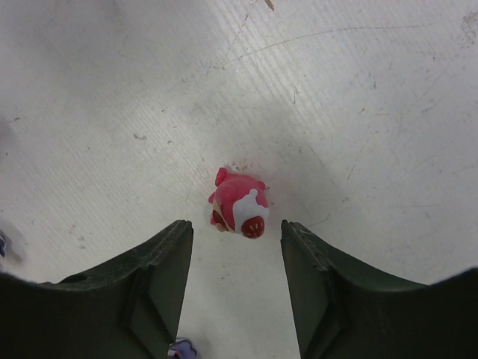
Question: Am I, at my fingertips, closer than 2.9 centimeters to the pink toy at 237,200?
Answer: yes

